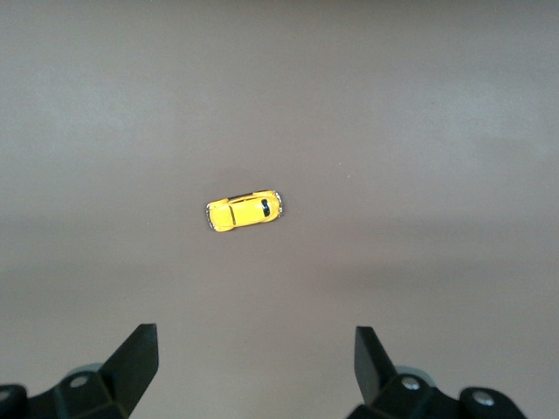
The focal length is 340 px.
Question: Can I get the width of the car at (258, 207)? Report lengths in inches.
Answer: 1.8

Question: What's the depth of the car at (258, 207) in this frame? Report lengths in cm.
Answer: 48.3

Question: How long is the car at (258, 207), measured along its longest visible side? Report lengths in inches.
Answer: 4.4

